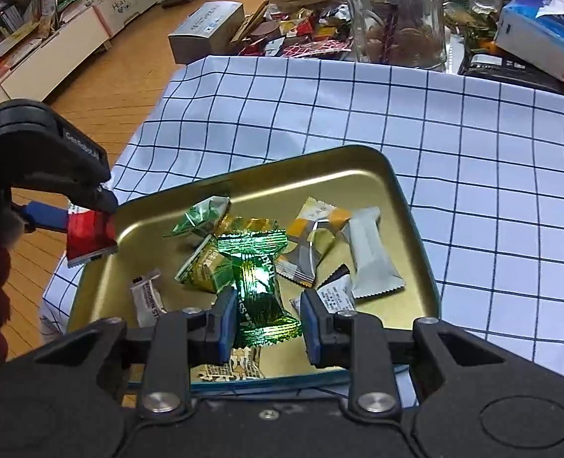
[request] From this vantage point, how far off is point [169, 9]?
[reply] 2.009 m
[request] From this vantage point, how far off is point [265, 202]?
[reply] 0.373 m
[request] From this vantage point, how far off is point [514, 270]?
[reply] 0.259 m
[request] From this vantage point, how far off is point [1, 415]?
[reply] 0.043 m
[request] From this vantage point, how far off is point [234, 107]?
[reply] 0.420 m
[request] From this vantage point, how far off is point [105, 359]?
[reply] 0.069 m
